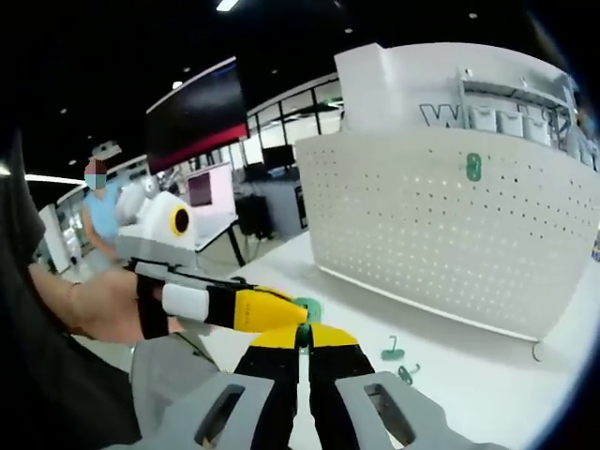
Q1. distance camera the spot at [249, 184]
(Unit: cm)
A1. 286.1

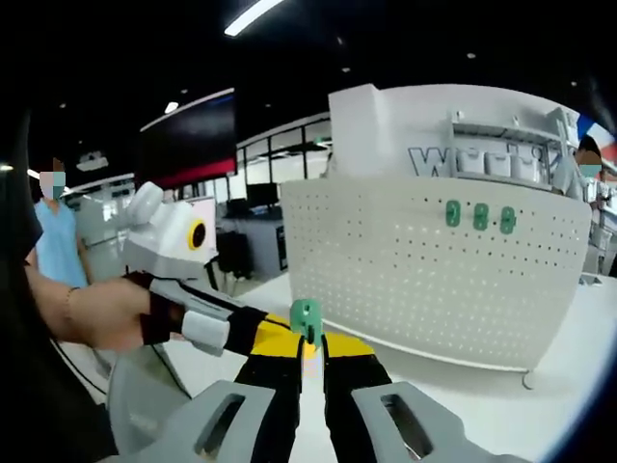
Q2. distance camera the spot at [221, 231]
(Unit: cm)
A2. 294.4

